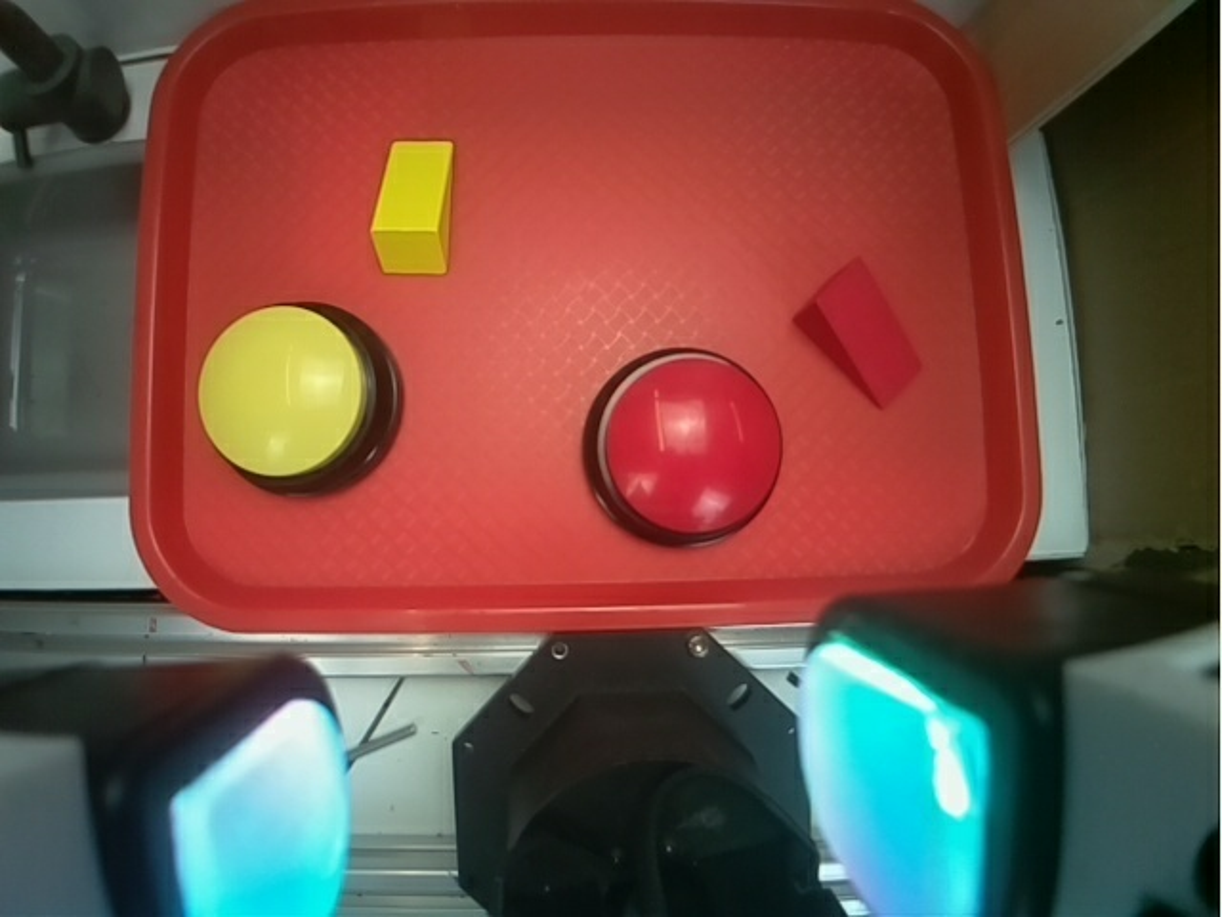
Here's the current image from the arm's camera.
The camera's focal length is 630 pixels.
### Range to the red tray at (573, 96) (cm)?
30.3cm

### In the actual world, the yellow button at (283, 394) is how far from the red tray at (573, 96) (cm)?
19.9cm

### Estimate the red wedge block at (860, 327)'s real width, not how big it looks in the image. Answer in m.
0.038m

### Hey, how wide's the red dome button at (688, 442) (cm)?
8.4cm

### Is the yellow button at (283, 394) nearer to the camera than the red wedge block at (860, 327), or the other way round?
the yellow button

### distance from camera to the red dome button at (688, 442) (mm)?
263mm

